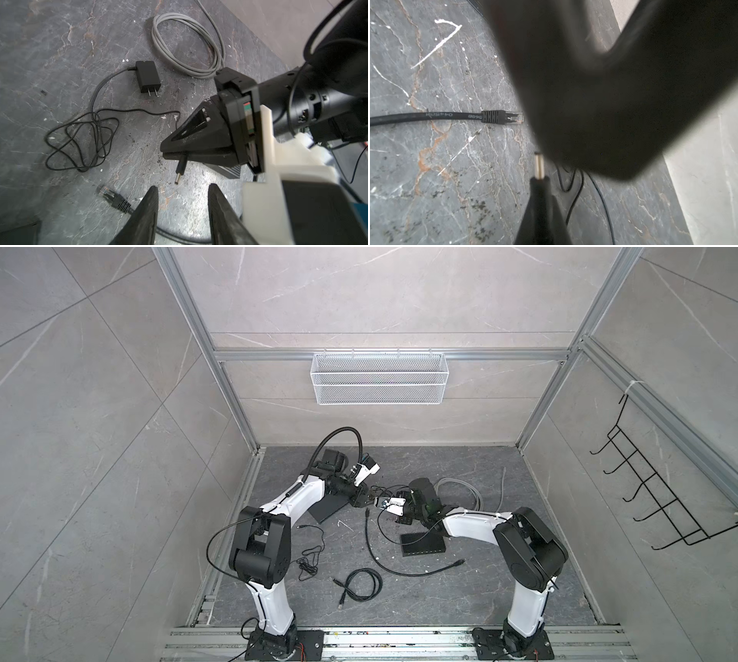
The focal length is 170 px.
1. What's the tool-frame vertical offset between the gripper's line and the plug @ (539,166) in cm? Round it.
up 4
